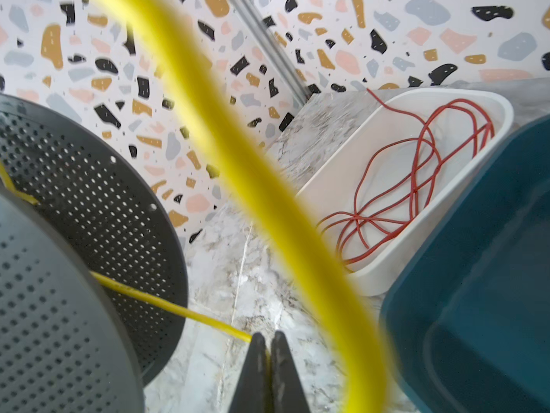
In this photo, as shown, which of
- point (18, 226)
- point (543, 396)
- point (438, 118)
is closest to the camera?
point (18, 226)

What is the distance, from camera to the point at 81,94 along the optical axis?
538 mm

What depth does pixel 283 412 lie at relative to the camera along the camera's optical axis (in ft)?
0.207

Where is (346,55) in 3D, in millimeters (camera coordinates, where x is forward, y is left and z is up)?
(528, -146, 290)

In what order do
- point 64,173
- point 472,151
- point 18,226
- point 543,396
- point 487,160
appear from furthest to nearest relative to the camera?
point 472,151, point 487,160, point 543,396, point 64,173, point 18,226

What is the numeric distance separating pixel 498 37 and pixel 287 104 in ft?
1.582

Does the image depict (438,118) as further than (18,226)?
Yes

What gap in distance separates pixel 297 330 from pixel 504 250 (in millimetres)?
223

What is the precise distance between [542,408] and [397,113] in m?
0.304

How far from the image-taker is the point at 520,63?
33.6 cm

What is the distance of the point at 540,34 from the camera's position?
0.988ft

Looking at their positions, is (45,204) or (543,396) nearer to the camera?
(45,204)

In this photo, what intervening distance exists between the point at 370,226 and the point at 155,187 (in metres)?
0.533

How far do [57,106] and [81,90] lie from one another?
5.8cm

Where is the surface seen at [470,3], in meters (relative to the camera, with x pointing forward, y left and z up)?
(0.321, -0.242, 0.235)

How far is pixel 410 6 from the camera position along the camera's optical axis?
0.370 m

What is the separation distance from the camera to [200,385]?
0.378 meters

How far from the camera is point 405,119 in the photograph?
36.1 cm

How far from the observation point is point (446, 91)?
303 millimetres

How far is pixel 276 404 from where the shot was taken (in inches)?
2.61

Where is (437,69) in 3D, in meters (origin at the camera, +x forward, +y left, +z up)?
(0.418, -0.259, 0.206)

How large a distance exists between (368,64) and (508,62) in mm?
222

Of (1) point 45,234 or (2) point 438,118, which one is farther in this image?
(2) point 438,118
